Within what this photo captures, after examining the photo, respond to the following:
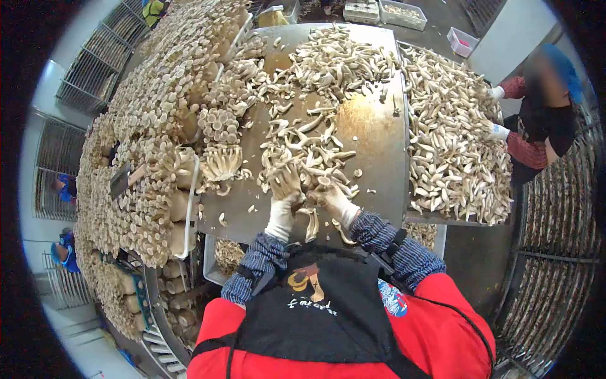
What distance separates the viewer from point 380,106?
0.704 meters

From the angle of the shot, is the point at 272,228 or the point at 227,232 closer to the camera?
the point at 272,228

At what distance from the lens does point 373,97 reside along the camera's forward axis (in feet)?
2.334

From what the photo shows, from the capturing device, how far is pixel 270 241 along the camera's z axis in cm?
44.3

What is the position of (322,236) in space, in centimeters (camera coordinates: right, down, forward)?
(3.0, 17.0, 68.6)

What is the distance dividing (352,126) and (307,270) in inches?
21.50

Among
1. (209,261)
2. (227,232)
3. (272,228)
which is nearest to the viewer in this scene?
(272,228)

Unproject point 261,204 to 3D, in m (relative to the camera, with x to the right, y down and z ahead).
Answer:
(-0.197, 0.059, 0.711)

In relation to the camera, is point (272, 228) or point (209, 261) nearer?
point (272, 228)

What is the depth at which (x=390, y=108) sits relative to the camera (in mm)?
705

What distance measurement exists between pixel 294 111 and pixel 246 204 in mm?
415

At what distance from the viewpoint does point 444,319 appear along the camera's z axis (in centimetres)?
17.7

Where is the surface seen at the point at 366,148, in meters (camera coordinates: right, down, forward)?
(0.196, -0.151, 0.688)

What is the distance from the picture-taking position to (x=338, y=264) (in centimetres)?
39.8

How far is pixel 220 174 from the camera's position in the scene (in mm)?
648

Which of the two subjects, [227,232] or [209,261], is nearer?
[227,232]

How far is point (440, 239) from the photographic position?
3.822 feet

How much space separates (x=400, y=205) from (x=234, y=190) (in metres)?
0.634

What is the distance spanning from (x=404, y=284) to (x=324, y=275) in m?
0.175

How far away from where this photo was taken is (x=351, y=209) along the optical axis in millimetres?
436

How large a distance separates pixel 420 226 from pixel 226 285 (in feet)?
4.224

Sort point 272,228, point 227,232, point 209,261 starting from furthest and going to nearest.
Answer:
point 209,261
point 227,232
point 272,228

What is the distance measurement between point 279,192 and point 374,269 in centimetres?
28.5
